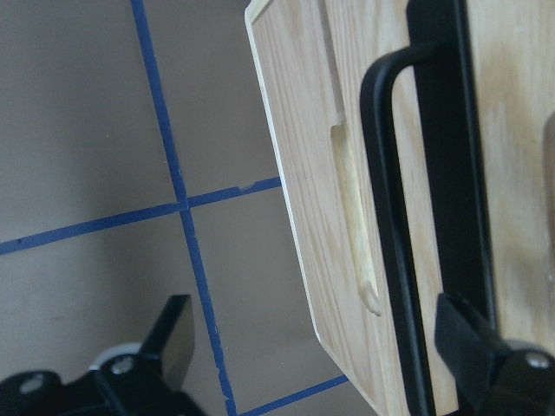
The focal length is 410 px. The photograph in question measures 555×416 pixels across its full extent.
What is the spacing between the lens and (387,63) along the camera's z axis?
0.137m

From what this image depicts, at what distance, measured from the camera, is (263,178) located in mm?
406

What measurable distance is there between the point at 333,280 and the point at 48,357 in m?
0.271

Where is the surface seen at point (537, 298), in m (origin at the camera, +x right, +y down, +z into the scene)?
(0.092, 0.034, 0.148)

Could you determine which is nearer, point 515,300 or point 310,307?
point 515,300

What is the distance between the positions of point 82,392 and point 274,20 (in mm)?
292

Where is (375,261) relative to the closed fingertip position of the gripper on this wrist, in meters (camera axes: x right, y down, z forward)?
(0.049, -0.003, 0.109)

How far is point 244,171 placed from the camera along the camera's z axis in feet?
1.309

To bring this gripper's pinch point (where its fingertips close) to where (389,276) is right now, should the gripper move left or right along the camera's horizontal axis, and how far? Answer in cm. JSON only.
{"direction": "right", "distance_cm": 2.9}

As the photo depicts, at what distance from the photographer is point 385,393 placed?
0.298 metres

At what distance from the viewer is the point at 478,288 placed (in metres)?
0.160

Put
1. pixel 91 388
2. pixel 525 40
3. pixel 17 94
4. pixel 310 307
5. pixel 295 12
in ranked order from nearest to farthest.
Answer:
pixel 91 388
pixel 525 40
pixel 295 12
pixel 17 94
pixel 310 307

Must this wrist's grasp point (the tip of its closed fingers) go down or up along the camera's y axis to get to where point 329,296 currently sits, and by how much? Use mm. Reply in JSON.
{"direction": "down", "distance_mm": 42}

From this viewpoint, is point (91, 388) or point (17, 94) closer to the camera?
point (91, 388)

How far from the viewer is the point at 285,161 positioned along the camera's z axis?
0.373 metres

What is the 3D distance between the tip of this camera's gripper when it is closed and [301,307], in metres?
0.292

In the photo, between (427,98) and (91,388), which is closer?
(91,388)

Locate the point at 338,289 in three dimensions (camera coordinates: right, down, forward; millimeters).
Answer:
(44, 68, 333)

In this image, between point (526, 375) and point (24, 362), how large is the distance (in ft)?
1.354

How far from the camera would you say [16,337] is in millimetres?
361

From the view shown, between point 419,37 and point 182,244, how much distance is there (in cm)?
30.0

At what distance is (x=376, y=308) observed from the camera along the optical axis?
0.911 feet

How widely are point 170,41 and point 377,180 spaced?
0.288 meters

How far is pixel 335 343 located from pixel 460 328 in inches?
10.98

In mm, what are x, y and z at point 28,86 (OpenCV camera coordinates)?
(-211, -100, 333)

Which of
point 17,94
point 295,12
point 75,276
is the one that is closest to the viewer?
point 295,12

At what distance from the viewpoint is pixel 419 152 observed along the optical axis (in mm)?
179
